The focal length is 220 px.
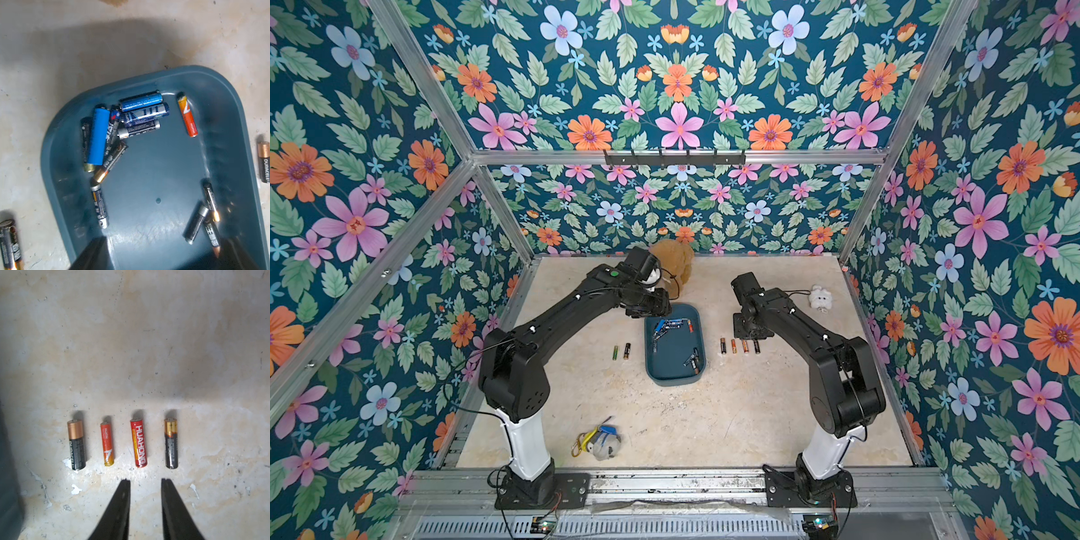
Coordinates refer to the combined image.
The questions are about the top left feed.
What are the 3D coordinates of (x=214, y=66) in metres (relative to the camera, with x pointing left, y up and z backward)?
(-0.091, 0.073, -0.235)

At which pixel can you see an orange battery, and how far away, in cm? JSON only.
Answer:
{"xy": [187, 115], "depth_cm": 22.6}

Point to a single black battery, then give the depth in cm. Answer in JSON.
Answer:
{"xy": [100, 205], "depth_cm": 22.4}

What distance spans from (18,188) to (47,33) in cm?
13.5

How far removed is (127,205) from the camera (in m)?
0.236

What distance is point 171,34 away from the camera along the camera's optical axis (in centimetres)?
22.3

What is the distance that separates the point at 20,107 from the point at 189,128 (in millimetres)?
162

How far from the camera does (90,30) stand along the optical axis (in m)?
0.211

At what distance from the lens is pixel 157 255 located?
0.248 metres

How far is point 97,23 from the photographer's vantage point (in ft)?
0.694

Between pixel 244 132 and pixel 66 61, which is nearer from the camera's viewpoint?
pixel 244 132

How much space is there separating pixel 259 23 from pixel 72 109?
0.236 m

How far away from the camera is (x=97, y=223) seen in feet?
0.764

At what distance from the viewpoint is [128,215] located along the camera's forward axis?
23.7 centimetres

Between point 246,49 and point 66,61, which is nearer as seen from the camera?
point 66,61

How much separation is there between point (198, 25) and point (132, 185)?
178mm

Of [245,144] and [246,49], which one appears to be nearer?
[245,144]

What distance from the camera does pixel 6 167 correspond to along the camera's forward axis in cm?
21.7

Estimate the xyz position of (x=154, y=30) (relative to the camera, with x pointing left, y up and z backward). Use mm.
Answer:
(-22, 101, -220)
